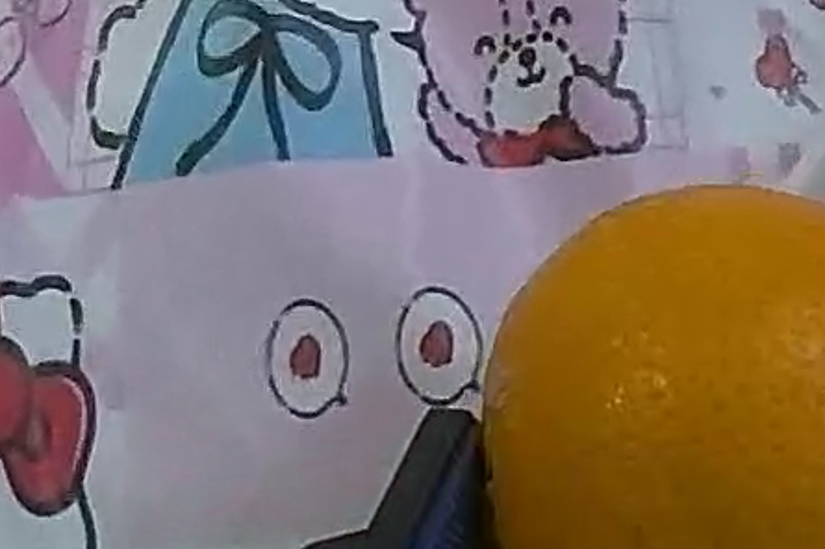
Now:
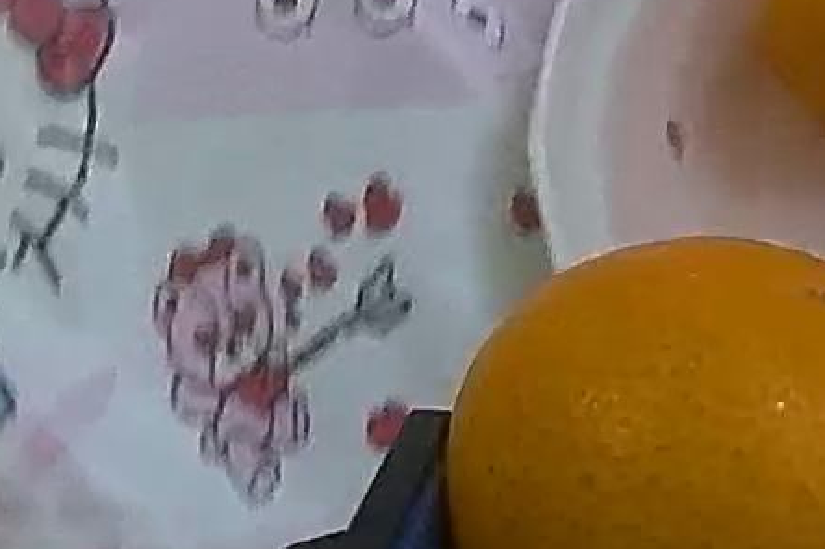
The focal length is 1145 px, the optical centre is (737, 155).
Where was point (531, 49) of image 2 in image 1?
hidden
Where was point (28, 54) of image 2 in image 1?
out of view
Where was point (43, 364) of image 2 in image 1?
out of view
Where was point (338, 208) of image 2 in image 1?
out of view
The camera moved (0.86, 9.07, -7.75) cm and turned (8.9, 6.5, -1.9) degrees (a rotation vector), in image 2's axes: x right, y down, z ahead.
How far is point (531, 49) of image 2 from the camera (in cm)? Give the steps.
Same point in image 1: hidden, so can't triangulate
Depth ≈ 25.1 cm
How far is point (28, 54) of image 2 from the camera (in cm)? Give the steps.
Same point in image 1: out of view, so can't triangulate
Depth ≈ 20.9 cm
